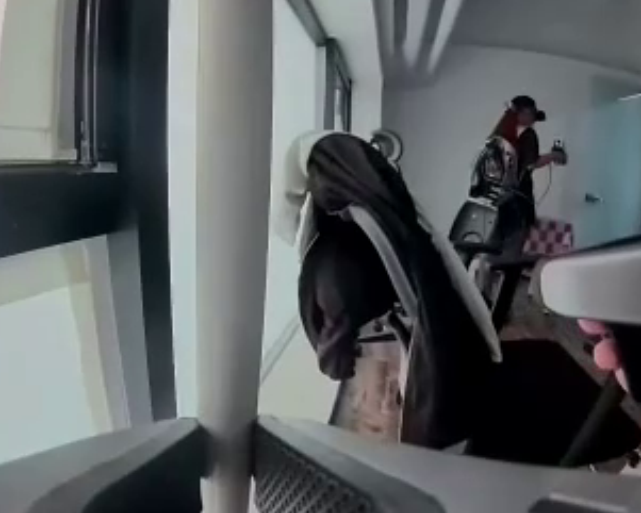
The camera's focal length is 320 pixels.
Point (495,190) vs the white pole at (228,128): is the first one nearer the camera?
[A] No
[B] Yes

[A]

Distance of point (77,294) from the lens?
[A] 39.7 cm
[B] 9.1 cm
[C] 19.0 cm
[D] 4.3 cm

[A]

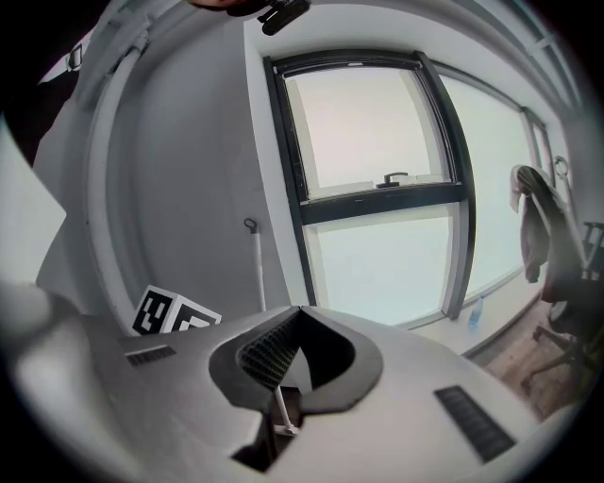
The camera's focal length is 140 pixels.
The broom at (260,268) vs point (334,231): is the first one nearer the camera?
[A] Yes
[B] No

[A]

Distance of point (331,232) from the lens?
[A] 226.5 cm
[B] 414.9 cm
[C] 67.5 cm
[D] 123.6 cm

[C]

